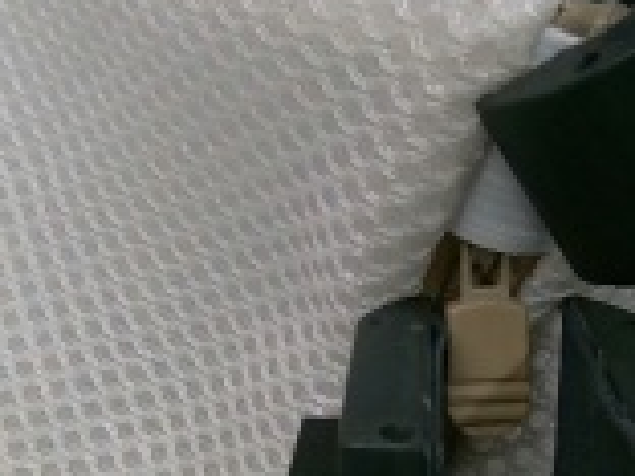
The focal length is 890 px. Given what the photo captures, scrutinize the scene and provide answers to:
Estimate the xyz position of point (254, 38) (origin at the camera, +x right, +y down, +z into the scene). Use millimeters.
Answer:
(-8, -26, 121)

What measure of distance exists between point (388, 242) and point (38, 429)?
0.07 m

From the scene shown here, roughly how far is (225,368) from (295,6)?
0.180 ft

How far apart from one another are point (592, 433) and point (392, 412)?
1.9cm

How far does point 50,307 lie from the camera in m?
0.15

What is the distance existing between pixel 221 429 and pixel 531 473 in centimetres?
5.0

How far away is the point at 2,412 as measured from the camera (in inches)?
5.48

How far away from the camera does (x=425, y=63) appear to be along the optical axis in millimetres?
105

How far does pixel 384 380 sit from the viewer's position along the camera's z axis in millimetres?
82

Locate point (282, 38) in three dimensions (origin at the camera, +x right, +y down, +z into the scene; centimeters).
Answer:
(-0.4, -2.5, 11.7)

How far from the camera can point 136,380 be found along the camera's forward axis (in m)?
0.14

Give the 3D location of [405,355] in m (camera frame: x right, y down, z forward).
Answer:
(0.009, 0.012, 0.087)

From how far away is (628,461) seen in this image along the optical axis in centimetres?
6.8

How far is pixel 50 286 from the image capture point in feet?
0.49

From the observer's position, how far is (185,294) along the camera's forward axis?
0.14 meters

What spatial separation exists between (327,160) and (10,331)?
6.3cm

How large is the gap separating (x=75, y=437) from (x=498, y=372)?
7.3cm

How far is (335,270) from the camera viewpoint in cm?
11.1
